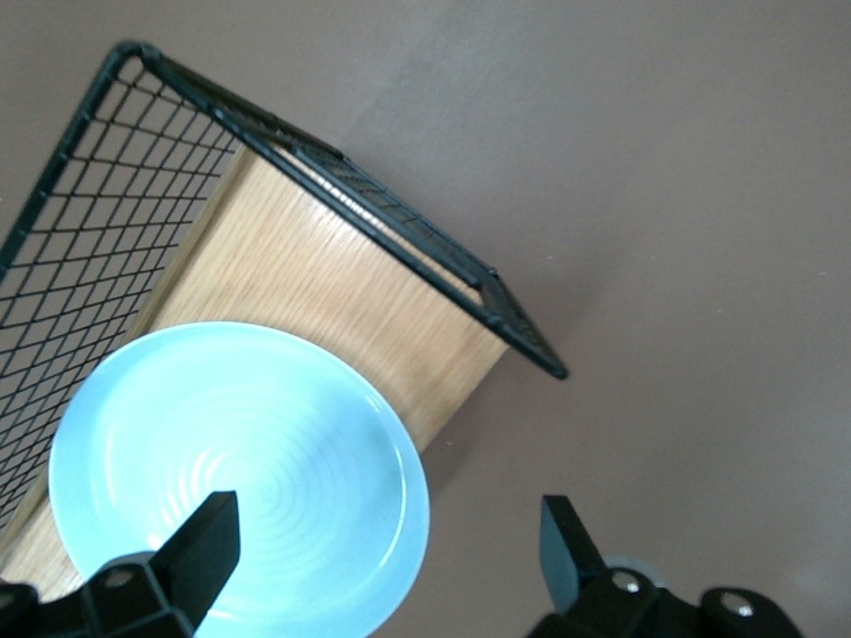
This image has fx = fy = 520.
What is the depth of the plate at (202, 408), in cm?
25.0
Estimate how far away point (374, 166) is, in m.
0.39
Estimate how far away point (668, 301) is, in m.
0.40
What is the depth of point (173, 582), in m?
0.11
